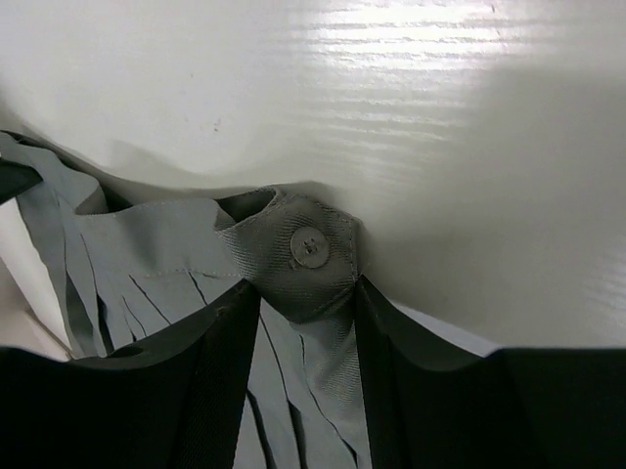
The spot at (520, 244) or the spot at (290, 384), which one's closer? spot at (520, 244)
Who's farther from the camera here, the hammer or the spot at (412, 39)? not in frame
Not the pixel distance, the real one: how far is the spot at (338, 39) from the spot at (473, 156)? Give it in millimeters. Number only. 50
